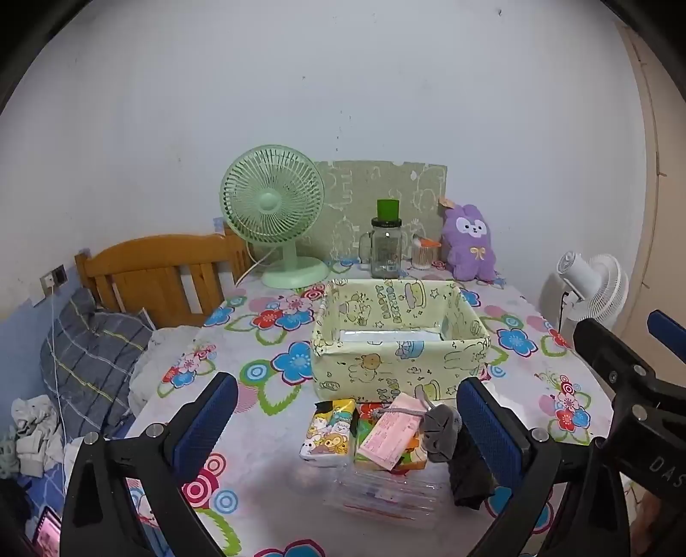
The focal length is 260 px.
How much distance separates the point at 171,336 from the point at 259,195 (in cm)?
44.0

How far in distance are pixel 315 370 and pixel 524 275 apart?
2.703ft

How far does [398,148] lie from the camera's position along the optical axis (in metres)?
0.612

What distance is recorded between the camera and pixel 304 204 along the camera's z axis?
491 mm

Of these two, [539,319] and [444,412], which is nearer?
[444,412]

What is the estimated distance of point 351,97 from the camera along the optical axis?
54.5cm

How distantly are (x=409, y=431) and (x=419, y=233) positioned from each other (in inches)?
23.63

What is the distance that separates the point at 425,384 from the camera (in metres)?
0.283

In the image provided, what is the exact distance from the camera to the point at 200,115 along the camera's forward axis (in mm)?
549

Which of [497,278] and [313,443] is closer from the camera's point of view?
[313,443]

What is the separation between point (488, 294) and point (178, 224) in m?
0.919

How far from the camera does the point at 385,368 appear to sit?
27.0cm

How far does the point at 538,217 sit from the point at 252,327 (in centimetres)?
88.6

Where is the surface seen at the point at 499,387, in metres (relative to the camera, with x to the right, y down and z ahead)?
(0.213, 0.122, 0.307)

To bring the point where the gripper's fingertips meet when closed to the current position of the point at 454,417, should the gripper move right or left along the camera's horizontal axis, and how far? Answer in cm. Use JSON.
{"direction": "right", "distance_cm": 10.7}

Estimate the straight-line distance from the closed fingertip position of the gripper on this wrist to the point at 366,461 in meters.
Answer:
0.148

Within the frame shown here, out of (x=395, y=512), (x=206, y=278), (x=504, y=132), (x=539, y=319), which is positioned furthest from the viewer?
(x=206, y=278)

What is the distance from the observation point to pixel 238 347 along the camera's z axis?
0.411 metres

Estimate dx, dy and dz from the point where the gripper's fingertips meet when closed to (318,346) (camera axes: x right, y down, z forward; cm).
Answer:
(-2.7, 1.2, 12.8)

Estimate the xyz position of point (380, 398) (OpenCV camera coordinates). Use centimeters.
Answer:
(4.2, 11.8, 29.7)

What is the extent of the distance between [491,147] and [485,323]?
1.729ft

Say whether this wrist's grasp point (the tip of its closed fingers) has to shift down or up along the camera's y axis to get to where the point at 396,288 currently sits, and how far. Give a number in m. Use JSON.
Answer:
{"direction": "up", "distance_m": 0.052}

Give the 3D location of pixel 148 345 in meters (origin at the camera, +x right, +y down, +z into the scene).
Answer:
(-0.619, 0.145, 0.652)

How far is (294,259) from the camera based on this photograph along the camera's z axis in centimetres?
64.1

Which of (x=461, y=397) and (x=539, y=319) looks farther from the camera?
(x=539, y=319)

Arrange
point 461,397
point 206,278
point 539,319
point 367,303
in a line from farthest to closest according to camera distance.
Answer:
point 206,278 > point 539,319 > point 367,303 > point 461,397

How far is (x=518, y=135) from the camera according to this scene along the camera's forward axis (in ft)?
1.807
